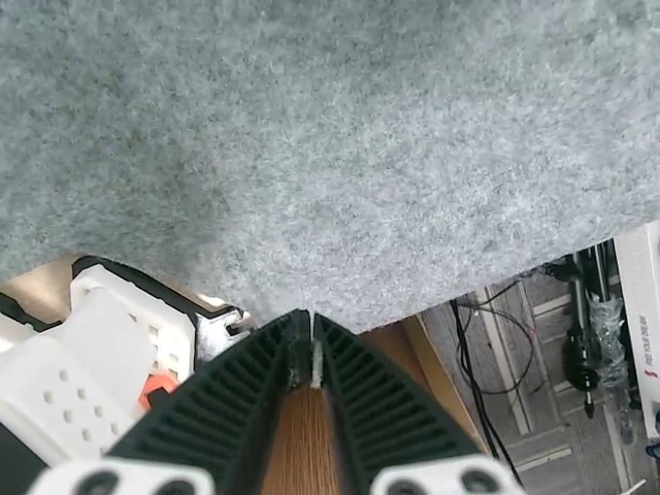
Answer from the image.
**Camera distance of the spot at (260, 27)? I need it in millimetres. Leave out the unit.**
188

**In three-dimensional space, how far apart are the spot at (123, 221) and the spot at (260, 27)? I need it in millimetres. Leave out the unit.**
104

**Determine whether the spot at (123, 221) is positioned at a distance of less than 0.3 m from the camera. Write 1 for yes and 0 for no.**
1

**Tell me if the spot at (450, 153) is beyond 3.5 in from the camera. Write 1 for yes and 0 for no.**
1

